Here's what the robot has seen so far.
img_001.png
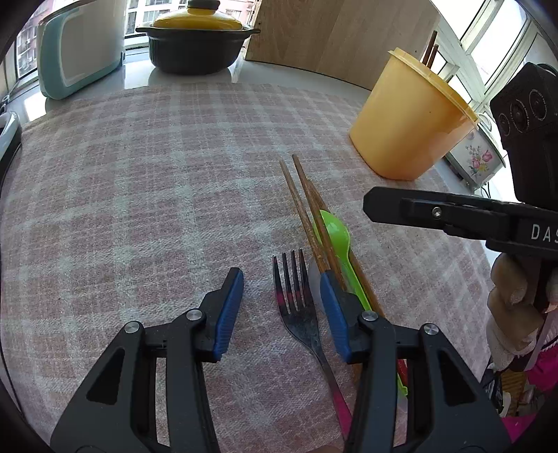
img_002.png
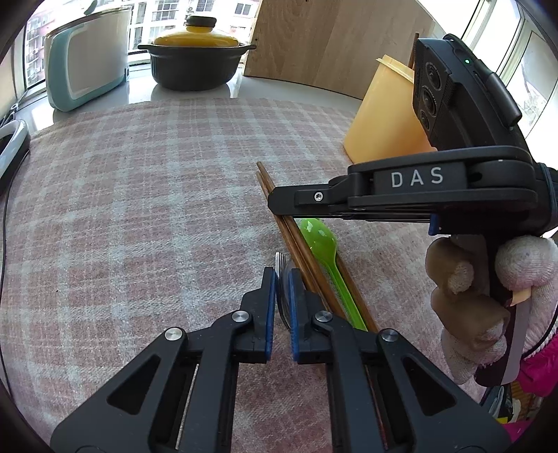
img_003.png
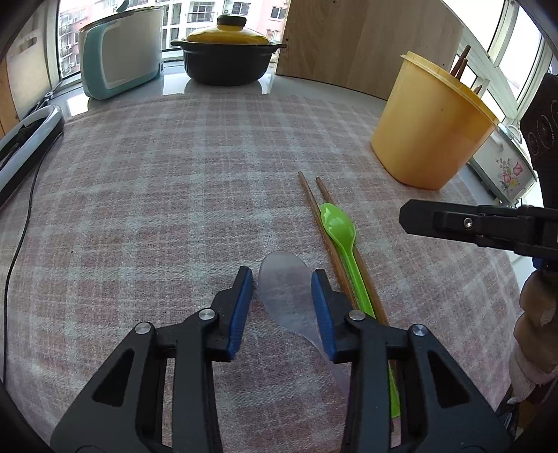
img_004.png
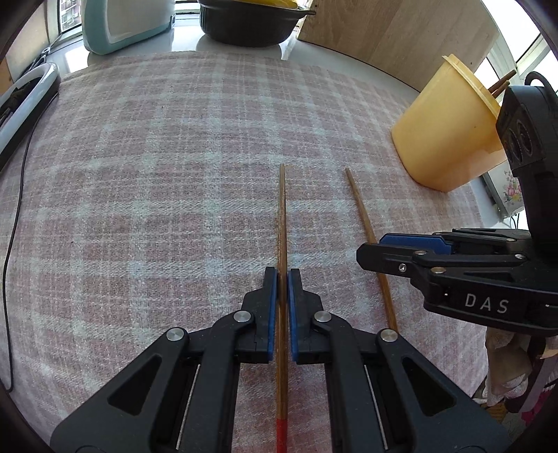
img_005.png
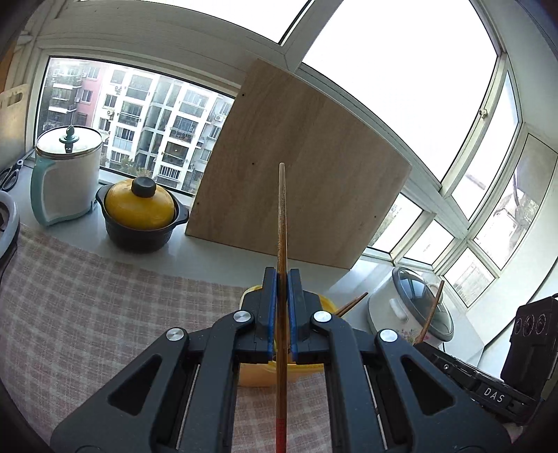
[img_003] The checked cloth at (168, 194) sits 6 in from the camera.
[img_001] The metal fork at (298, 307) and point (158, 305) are 3 in apart.
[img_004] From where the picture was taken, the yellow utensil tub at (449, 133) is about 6 in away.
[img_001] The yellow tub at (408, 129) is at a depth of 7 in.
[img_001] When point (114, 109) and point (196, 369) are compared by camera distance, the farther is point (114, 109).
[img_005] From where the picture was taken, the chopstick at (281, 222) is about 6 in away.
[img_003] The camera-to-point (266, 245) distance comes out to 6 in.
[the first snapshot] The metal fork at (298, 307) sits 5 in from the camera.
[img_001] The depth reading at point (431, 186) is 12 in.
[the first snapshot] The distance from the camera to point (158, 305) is 4 in.
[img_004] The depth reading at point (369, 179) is 7 in.
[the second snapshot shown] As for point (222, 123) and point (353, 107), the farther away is point (353, 107).
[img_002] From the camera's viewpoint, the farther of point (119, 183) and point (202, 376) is point (119, 183).
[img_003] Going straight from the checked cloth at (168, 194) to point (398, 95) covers 10 in.
